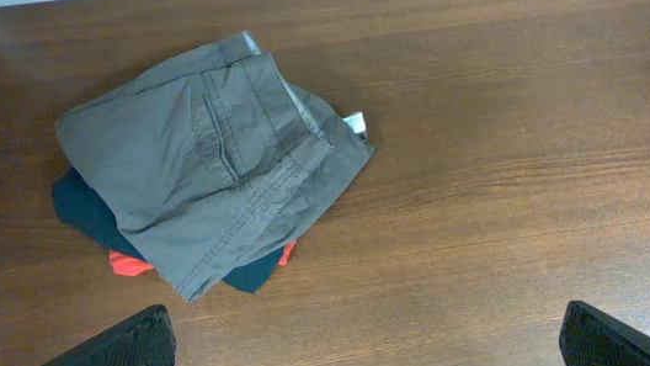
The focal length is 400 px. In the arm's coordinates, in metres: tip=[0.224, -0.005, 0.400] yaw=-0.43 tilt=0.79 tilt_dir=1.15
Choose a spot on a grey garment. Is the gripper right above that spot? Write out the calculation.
Grey garment: at (217, 155)
Where the gripper would land: (368, 323)
Offset right in the image ≈ -0.170 m
Offset up in the image ≈ 0.172 m
Image right, in the arm's axes = (cos(yaw), sin(yaw)) = (cos(-0.43), sin(-0.43)) = (0.909, -0.417)
Image up, in the arm's axes = (-sin(yaw), cos(yaw)) = (0.417, 0.909)
Move = offset right * image right + offset up * image up = -0.170 * (0.909, -0.417) + 0.172 * (0.417, 0.909) = (-0.083, 0.227) m
New position = tip + move = (0.224, -0.005) + (-0.083, 0.227) = (0.141, 0.222) m
Distance to move = sqrt((-0.083)^2 + 0.227^2) = 0.242 m
Lined up (within 0.02 m)? 0.242 >= 0.02, so no
